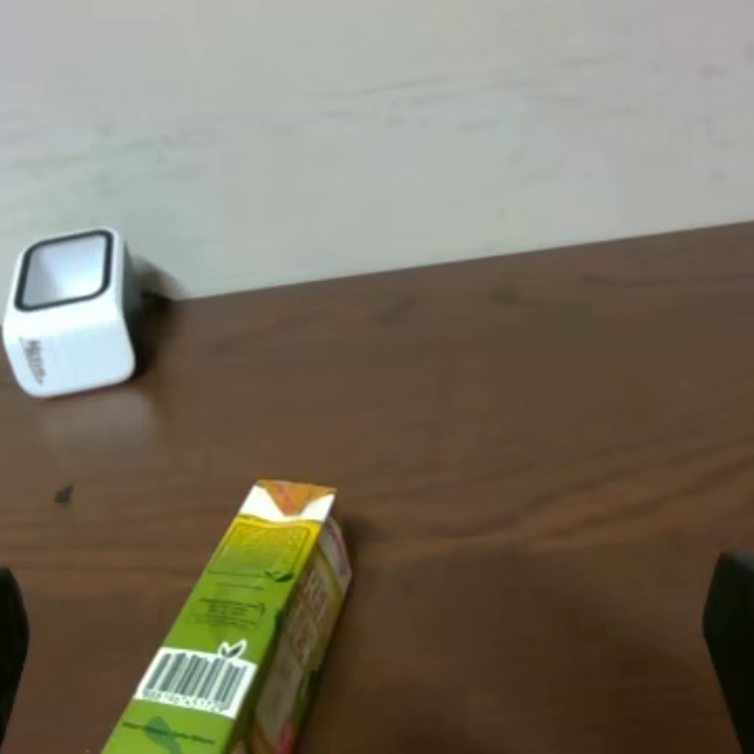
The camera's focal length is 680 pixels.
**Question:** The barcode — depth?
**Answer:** Depth: 8.6 inches.

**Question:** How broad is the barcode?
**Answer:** Looks like 0.7 inches.

